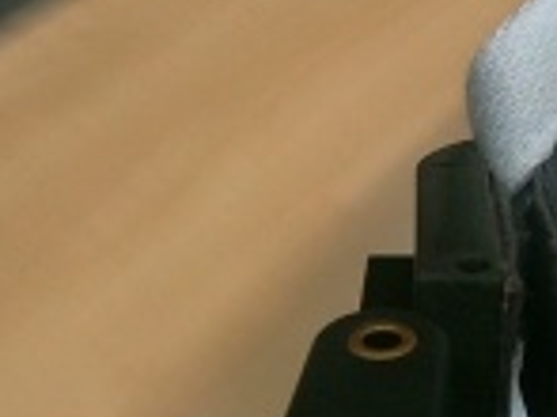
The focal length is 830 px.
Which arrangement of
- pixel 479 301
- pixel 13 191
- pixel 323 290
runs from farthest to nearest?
pixel 13 191, pixel 323 290, pixel 479 301

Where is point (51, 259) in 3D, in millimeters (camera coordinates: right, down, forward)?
(-85, 20, 339)

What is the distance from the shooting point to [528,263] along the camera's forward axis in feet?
0.303

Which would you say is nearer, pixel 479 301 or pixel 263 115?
pixel 479 301

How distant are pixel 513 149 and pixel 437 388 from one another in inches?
2.09

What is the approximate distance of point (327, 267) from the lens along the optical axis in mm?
314

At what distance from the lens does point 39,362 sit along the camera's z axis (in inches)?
12.42

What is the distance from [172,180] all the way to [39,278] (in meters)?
0.062

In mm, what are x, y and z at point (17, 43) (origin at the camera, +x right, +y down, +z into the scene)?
(-118, -77, 408)

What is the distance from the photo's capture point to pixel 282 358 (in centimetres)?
29.8

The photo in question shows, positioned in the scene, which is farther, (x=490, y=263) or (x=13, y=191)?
(x=13, y=191)

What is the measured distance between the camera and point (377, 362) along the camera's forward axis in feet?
0.237

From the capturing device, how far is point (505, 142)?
113mm

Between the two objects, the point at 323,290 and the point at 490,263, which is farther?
the point at 323,290

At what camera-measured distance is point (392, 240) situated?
31.5 centimetres

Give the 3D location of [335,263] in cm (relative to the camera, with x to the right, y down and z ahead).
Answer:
(2.3, 2.1, 31.5)

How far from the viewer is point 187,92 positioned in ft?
1.228

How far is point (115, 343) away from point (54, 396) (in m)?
0.026

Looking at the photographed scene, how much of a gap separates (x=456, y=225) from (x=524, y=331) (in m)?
0.014

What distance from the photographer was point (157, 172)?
1.157ft

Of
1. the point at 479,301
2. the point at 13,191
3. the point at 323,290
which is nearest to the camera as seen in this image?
the point at 479,301

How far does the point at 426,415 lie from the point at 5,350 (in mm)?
280

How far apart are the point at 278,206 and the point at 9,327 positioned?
0.108 metres
